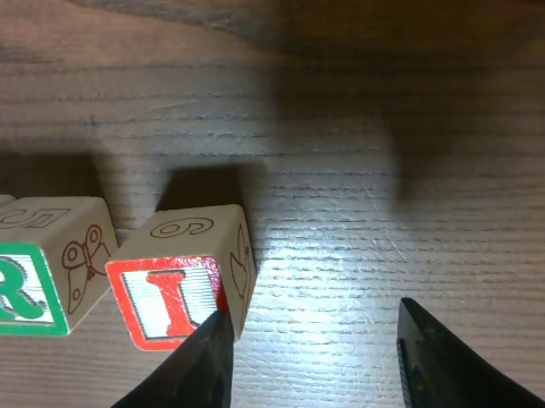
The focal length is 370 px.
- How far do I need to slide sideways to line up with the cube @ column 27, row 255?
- 69 millimeters left
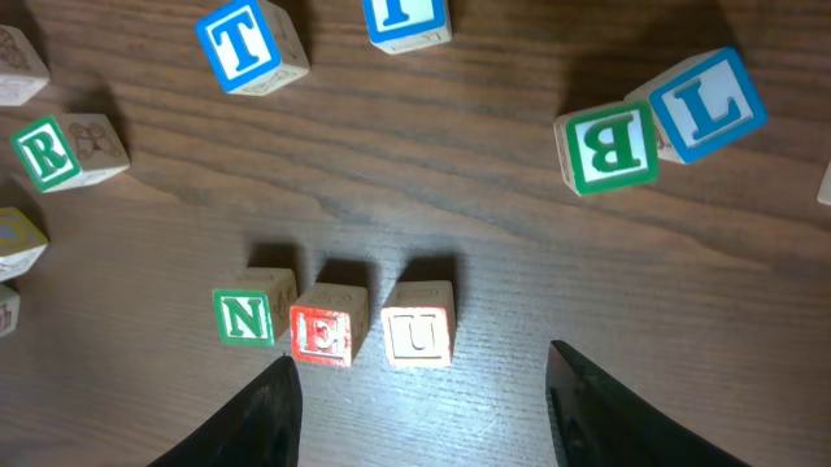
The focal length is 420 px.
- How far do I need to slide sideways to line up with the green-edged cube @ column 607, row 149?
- 72 millimeters right
